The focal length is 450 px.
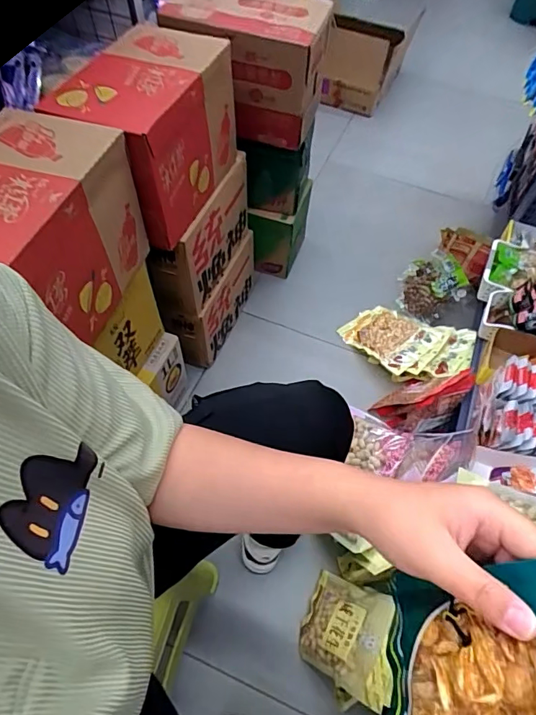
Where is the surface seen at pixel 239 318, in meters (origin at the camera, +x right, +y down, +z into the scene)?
(-0.081, -0.111, 1.272)

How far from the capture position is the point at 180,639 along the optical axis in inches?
31.40

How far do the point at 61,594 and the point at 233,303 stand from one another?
3.073 ft

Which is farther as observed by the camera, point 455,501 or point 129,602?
point 129,602

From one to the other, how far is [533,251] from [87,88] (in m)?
1.053

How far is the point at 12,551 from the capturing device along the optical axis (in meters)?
0.236

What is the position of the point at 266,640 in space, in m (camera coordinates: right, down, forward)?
(-0.003, 0.547, 0.875)

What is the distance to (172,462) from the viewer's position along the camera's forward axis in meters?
0.369

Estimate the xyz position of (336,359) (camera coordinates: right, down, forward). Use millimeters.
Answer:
(185, 4, 1223)

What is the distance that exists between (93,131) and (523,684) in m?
0.707

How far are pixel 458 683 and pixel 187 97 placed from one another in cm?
76.1

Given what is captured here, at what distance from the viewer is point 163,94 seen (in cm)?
67.2

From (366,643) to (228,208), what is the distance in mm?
859

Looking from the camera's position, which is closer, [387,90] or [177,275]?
[177,275]

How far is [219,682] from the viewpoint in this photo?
830 millimetres

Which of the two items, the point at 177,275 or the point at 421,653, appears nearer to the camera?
the point at 421,653

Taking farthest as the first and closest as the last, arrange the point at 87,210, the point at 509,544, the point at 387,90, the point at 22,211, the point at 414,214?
1. the point at 387,90
2. the point at 414,214
3. the point at 87,210
4. the point at 22,211
5. the point at 509,544

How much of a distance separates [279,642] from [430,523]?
758 mm

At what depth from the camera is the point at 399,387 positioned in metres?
1.146

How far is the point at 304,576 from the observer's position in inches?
36.36

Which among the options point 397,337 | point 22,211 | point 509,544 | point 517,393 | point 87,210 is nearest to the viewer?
point 509,544

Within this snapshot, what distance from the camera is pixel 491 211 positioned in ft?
5.033

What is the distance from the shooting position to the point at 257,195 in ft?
3.670
